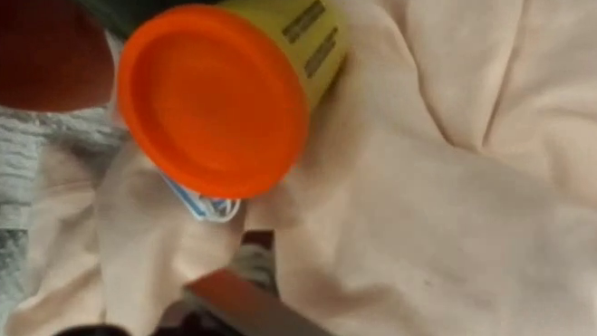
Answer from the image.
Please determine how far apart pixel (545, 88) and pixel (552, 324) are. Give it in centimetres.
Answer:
6.5 centimetres
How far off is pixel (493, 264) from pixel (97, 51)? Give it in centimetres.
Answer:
12.1 centimetres
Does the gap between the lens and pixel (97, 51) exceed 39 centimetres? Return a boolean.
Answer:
false
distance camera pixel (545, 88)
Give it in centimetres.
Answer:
18.4 centimetres
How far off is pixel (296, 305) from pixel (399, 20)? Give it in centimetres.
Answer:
9.2 centimetres
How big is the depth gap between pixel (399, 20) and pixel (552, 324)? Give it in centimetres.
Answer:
3.6 centimetres
